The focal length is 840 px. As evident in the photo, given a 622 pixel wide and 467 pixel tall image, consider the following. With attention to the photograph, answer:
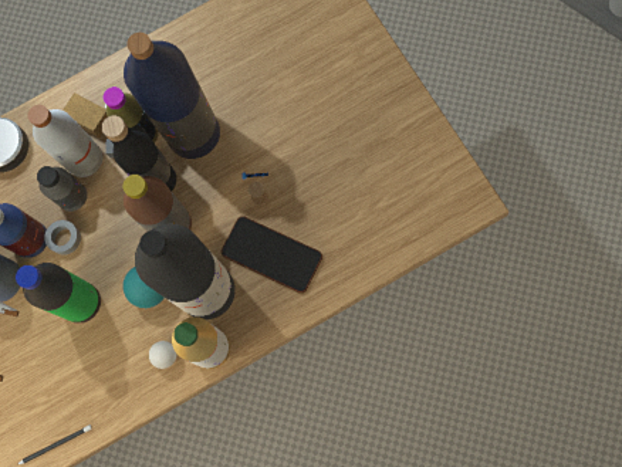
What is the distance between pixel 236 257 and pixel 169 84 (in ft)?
0.994

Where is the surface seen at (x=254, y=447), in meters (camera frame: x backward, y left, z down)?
(-1.973, 0.131, 0.502)

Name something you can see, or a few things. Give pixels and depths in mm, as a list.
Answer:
- box (85, 114): 1337 mm
- bottle (128, 111): 1231 mm
- phone (271, 254): 1277 mm

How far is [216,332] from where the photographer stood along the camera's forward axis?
1.162 meters

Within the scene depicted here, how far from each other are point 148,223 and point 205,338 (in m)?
0.185

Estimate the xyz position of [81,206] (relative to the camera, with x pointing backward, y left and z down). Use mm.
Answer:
(-1330, 364, -43)

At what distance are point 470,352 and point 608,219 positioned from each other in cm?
46.7

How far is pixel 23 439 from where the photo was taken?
1.248 m

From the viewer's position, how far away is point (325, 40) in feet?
4.485

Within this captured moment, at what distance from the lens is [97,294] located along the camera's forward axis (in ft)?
4.189

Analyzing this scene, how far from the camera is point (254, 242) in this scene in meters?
1.284

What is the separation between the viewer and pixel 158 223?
3.897ft

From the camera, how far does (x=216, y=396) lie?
2.011m

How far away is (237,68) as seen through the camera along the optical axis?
1368 mm

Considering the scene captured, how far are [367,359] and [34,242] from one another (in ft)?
3.132
